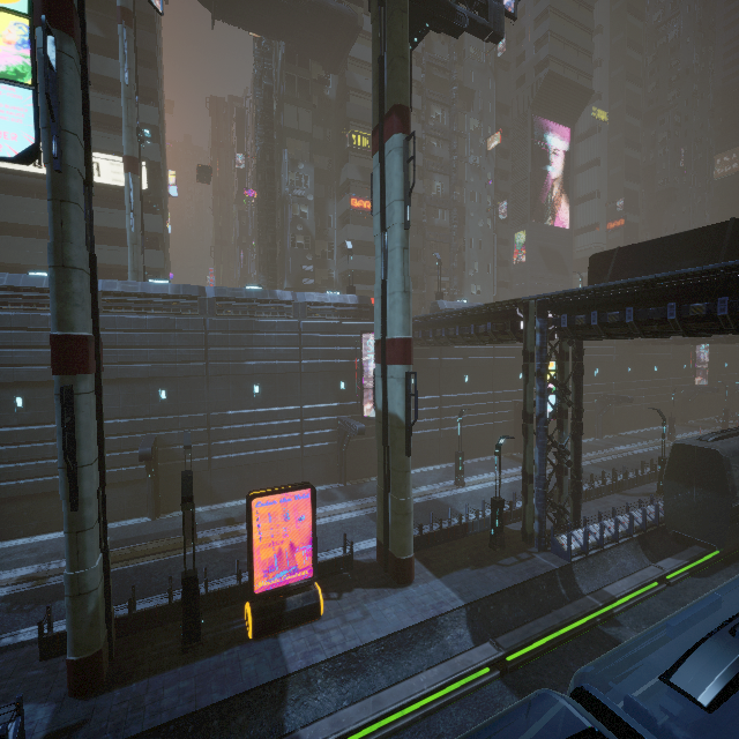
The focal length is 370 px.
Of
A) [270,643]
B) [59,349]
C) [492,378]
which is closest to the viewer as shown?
[59,349]

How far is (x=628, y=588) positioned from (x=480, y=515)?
759 cm

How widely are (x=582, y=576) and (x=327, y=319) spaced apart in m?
21.5

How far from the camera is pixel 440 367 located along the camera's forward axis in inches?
1235

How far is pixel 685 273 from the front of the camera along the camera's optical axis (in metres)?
12.0

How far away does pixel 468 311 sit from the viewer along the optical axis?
2273 cm

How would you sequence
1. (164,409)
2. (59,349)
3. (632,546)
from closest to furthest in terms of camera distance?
(59,349) → (632,546) → (164,409)

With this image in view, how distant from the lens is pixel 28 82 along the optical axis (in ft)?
32.7

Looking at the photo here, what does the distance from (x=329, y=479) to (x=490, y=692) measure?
17186mm

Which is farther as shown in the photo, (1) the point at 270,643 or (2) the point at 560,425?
(2) the point at 560,425

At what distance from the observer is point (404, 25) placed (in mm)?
14312

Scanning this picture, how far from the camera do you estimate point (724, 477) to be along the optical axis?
17.4 m

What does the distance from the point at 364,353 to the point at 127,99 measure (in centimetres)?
2212

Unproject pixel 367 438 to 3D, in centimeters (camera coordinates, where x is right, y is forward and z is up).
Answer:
(-13, 2839, -528)

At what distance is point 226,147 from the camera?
7619 centimetres

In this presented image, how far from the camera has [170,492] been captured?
74.6 ft

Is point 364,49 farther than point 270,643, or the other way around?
point 364,49

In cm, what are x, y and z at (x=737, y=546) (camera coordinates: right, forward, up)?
(1952, 1961, -941)

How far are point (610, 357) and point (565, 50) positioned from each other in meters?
40.8

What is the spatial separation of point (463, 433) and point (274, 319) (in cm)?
1877

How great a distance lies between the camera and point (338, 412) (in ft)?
89.3

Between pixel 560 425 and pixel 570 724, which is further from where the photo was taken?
pixel 560 425

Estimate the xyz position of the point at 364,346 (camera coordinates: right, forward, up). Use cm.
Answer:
(-40, 2819, 172)
